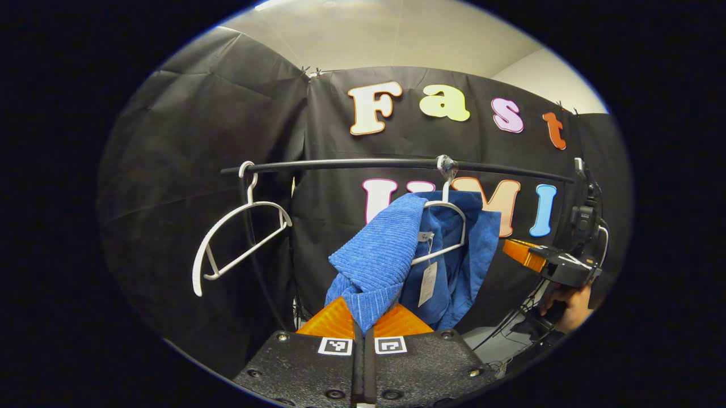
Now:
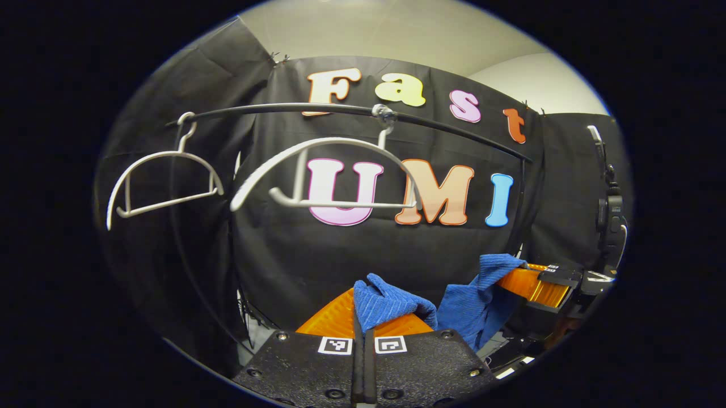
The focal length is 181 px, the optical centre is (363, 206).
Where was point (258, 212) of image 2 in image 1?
[317, 230]
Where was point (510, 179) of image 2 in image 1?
[553, 189]
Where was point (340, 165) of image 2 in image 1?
[394, 185]
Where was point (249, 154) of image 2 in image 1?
[304, 176]
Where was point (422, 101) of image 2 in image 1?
[466, 115]
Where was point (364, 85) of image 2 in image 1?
[407, 100]
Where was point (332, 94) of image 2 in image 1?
[377, 111]
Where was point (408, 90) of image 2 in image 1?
[452, 104]
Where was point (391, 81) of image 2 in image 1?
[433, 95]
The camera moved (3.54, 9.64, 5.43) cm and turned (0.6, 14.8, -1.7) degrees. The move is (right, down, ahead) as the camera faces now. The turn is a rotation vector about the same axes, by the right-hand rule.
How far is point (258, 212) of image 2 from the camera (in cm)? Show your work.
In image 1: (317, 230)
Lens distortion: too large to triangulate
Depth ≈ 70.3 cm
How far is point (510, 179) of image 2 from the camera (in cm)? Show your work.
In image 1: (553, 189)
Lens distortion: too large to triangulate
Depth ≈ 64.2 cm
